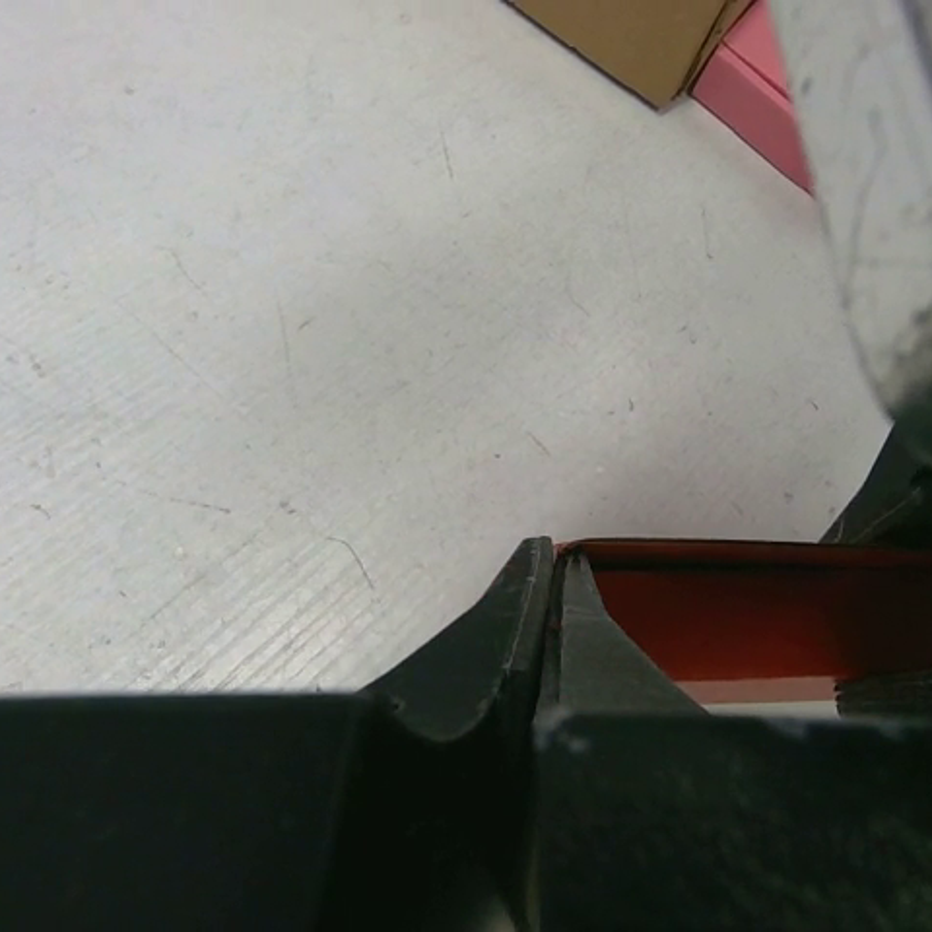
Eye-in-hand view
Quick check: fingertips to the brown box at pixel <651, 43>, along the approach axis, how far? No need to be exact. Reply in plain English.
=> Moving straight along its axis, the tool tip reaches the level of the brown box at pixel <651, 43> after 8 in.
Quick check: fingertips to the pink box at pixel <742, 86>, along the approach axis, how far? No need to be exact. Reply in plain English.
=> Moving straight along its axis, the tool tip reaches the level of the pink box at pixel <742, 86> after 8 in.
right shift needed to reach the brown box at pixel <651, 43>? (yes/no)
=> yes
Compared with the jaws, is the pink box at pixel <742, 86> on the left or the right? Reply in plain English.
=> The pink box at pixel <742, 86> is positioned to the gripper's right.
